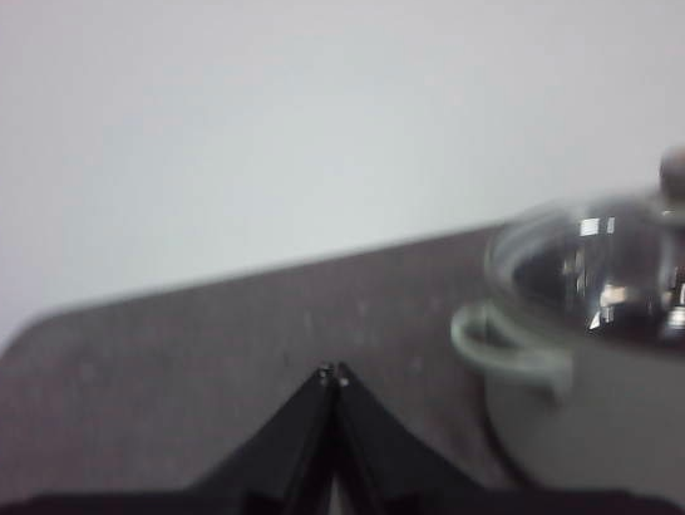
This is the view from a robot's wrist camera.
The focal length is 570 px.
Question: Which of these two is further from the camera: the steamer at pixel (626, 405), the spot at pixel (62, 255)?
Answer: the spot at pixel (62, 255)

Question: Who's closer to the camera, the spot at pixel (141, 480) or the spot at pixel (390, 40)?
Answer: the spot at pixel (141, 480)

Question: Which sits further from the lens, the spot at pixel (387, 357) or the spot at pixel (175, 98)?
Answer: the spot at pixel (175, 98)

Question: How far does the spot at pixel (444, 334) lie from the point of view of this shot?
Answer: 565 millimeters

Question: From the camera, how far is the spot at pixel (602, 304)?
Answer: 408 millimeters

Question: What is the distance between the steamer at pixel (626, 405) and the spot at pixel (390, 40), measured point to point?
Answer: 619 millimeters

